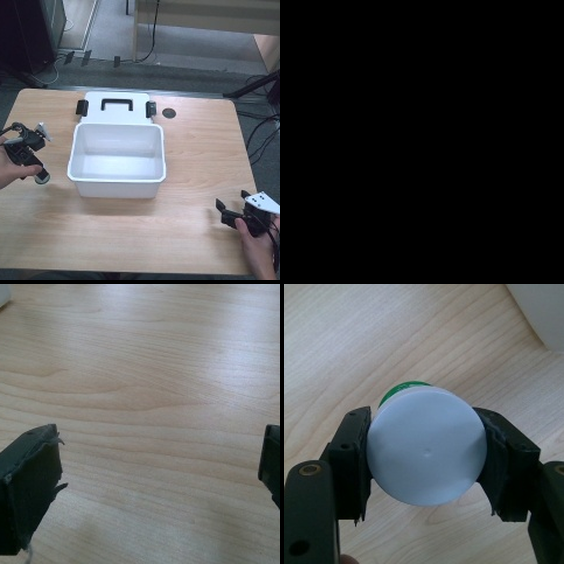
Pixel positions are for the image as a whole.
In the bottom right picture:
* **width of the small white-capped bottle at pixel x=427, y=453 (mm):** 38
